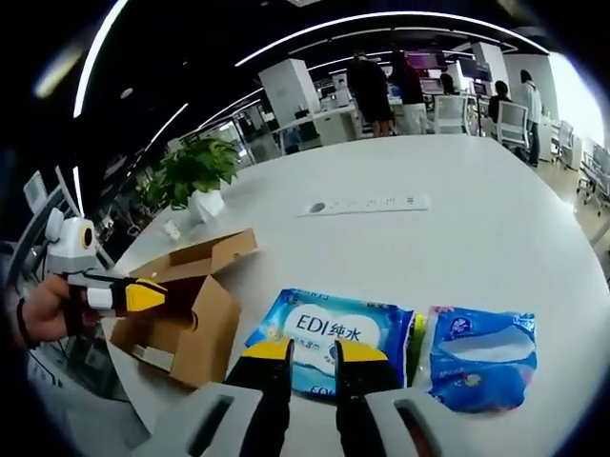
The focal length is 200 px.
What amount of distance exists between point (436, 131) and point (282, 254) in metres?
2.39

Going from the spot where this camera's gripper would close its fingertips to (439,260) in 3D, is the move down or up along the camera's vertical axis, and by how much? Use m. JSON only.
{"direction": "up", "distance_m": 0.033}

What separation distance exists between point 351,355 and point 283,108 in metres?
5.83

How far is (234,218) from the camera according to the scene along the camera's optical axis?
602mm

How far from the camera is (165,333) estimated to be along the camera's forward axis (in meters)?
0.31

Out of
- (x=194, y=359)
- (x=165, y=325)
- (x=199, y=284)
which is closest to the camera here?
(x=194, y=359)

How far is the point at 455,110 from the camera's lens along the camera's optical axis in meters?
1.51

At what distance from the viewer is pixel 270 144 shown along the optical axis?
16.156 feet

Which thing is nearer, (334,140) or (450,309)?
(450,309)

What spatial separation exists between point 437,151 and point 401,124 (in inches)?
86.40

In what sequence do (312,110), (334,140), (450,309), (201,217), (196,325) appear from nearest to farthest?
(450,309) → (196,325) → (201,217) → (334,140) → (312,110)

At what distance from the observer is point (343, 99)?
4103 millimetres

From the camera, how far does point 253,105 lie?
4706 mm

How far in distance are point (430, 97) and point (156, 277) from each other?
11.509 feet

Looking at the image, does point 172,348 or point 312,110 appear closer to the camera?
point 172,348

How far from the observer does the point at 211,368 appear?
20.3 centimetres

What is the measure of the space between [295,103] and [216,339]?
18.513 ft

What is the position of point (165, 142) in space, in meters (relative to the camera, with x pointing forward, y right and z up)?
(4.236, -4.426, 3.094)

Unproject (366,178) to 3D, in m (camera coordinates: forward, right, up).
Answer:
(0.518, 0.146, 0.183)

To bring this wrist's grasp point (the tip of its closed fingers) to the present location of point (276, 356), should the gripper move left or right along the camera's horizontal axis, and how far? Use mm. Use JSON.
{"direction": "left", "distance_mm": 27}

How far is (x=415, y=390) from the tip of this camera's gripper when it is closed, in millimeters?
81

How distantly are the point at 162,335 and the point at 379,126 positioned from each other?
2.89 metres

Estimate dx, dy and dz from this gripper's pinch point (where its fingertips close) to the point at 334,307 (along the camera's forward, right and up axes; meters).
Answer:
(0.097, 0.013, -0.017)

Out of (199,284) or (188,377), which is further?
(199,284)

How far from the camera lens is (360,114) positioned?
2.29 meters

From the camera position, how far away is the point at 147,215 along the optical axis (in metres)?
4.09

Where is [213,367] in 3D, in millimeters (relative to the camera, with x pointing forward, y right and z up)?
(208, -132, -163)
